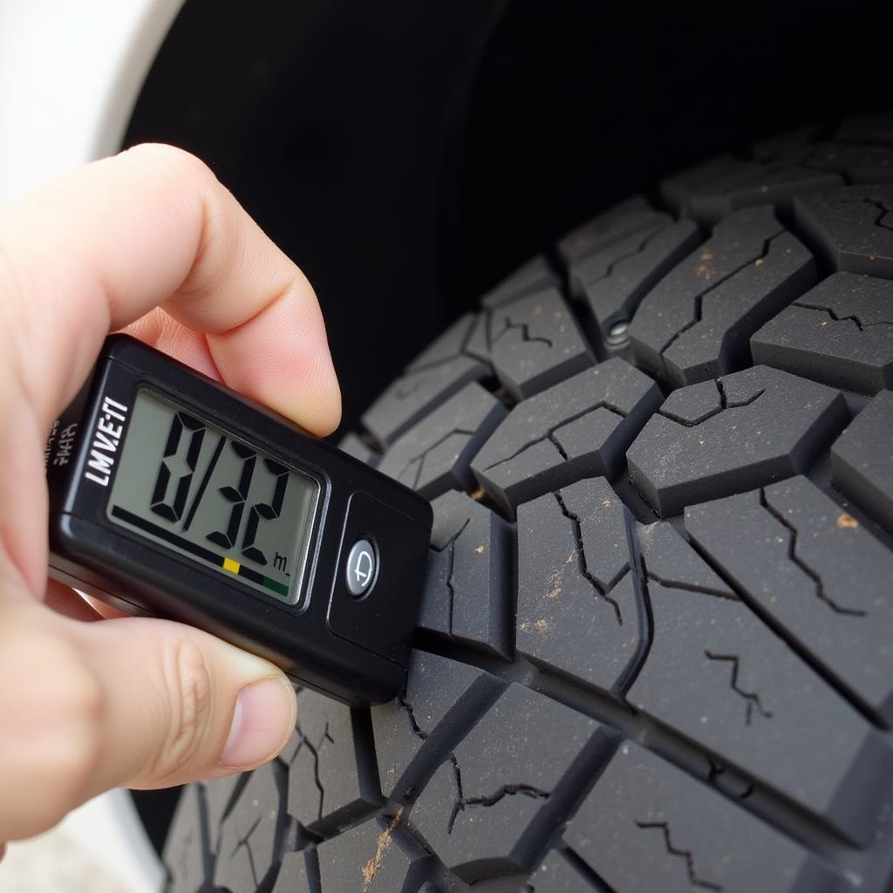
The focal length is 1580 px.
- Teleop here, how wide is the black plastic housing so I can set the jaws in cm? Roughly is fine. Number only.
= 4
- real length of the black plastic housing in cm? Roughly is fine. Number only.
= 7
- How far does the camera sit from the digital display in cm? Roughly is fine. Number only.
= 25
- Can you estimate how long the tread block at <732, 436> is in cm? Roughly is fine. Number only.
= 4
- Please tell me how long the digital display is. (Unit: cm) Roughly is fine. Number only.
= 3
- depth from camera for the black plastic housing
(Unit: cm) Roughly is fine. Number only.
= 24
